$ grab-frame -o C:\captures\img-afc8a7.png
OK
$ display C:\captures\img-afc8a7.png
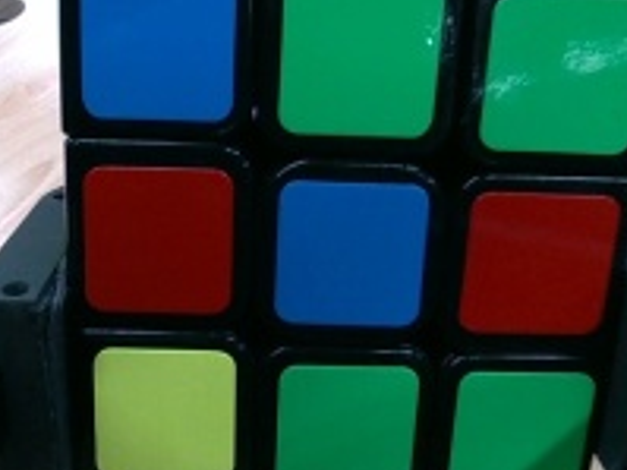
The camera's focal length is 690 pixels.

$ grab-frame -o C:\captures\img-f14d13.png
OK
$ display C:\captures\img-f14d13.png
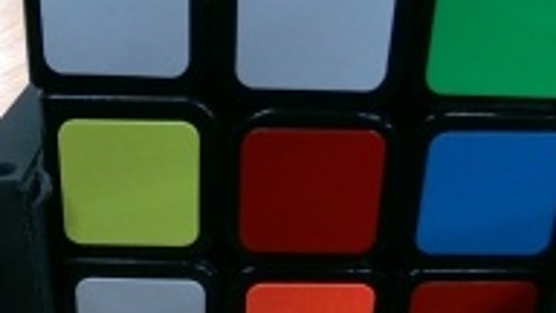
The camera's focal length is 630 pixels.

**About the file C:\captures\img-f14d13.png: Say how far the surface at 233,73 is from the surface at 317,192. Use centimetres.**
1.8 centimetres

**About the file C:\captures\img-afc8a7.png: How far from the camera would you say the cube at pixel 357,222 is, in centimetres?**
7.6 centimetres

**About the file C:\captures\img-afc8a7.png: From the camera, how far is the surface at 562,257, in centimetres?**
7.9 centimetres

